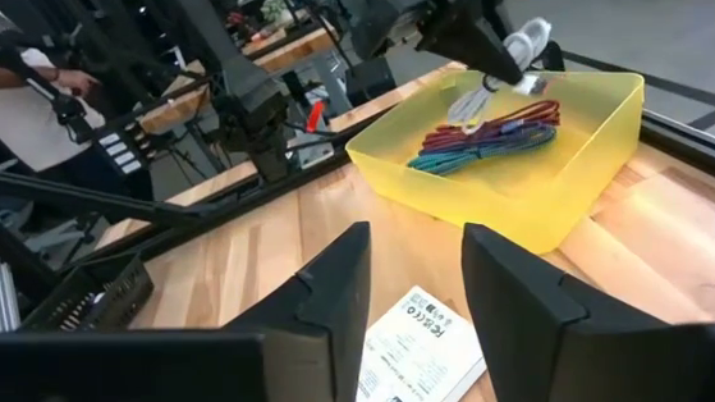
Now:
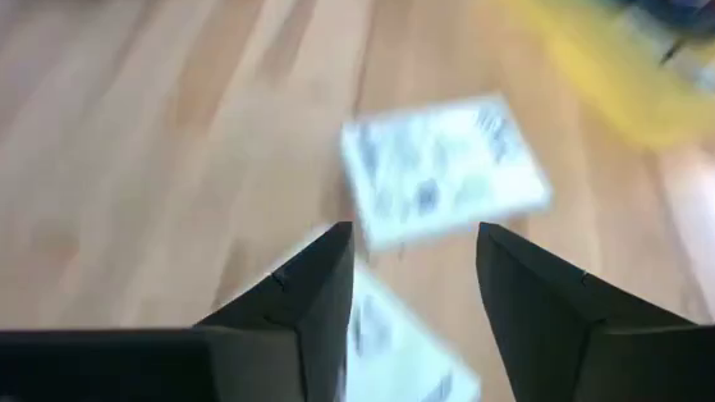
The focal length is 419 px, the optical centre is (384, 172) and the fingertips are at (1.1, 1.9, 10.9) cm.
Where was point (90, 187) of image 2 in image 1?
out of view
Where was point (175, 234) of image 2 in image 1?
out of view
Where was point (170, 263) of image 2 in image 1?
out of view
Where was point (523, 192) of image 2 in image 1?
[470, 351]
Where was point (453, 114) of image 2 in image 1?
[390, 319]
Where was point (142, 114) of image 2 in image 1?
out of view
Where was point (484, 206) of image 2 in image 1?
[443, 388]
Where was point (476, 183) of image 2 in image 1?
[430, 370]
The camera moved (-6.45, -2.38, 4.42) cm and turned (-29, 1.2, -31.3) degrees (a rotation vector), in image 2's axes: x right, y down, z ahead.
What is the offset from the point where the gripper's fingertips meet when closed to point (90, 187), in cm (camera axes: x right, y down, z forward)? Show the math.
In image 1: out of view, so can't triangulate
Depth by eye ≈ 26.0 cm
Right of the camera ≈ -18.5 cm
Down from the camera ≈ 0.9 cm
Offset = (right, down, depth) - fingertips = (-18.5, 0.9, 26.0) - (1.1, 1.9, 10.9) = (-19.6, -1.0, 15.1) cm
Would the fingertips close on that exact spot? no
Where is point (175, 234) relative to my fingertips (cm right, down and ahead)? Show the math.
In image 1: out of view, so can't triangulate
Depth by eye ≈ 24.6 cm
Right of the camera = (x - centre x) * depth / focal length = (175 - 384) * 24.6 / 419 = -12.3 cm
Down from the camera = (y - centre y) * depth / focal length = (234 - 172) * 24.6 / 419 = 3.6 cm
Offset = (right, down, depth) - fingertips = (-12.3, 3.6, 24.6) - (1.1, 1.9, 10.9) = (-13.4, 1.7, 13.7) cm
Would the fingertips close on that exact spot? no
